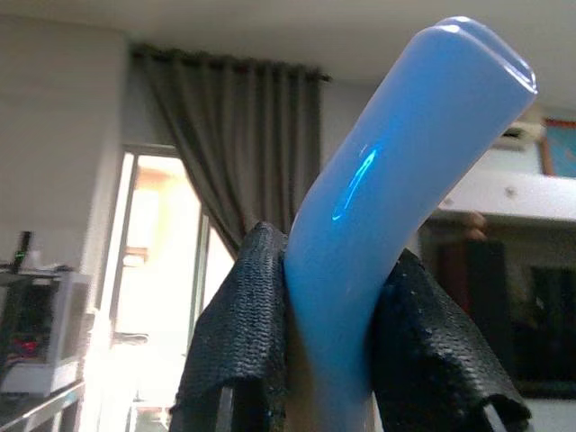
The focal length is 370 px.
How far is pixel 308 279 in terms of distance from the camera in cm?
7.0

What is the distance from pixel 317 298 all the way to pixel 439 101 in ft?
0.139

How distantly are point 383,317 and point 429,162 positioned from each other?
0.031 metres

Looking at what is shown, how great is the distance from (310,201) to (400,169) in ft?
0.063

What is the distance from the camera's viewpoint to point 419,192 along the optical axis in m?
0.068

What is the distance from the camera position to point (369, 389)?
0.075m

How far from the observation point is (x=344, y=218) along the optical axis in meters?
0.068

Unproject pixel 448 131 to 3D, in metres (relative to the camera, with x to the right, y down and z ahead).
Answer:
(0.029, -0.014, 0.065)

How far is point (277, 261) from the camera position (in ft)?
0.255

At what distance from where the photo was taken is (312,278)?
0.228ft

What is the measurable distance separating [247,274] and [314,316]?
0.015 m

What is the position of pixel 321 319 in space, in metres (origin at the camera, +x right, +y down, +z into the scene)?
(0.007, 0.021, 0.069)

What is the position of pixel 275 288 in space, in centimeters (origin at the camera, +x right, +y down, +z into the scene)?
(-0.2, 1.5, 6.8)

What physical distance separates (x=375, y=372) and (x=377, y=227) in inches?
1.16

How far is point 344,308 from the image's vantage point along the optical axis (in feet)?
0.225

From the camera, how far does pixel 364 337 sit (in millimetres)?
71

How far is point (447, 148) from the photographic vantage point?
2.61 inches

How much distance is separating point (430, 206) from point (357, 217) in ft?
0.052
